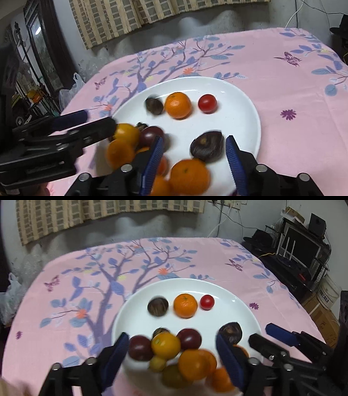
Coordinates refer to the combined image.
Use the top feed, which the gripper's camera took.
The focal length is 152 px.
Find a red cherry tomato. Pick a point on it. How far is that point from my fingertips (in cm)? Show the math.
Where the fingertips would meet: pixel (196, 142), depth ≈ 12.9 cm
Red cherry tomato: pixel (207, 103), depth ≈ 24.0 cm
Forward = object depth - fingertip depth = 24.0 - 12.9 = 11.1 cm
Right of the fingertips ≈ 1.8 cm
Down from the fingertips ≈ -3.2 cm
Distance = √(forward² + right² + down²) = √(11.1² + 1.8² + (-3.2)²) = 11.7 cm
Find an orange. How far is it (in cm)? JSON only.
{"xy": [190, 177], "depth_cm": 13.9}
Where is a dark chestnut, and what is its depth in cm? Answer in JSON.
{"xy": [207, 146], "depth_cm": 17.3}
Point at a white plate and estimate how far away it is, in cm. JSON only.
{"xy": [246, 115], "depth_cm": 20.4}
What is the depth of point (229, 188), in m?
0.13
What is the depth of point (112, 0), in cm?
71.5
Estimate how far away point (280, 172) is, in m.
0.14
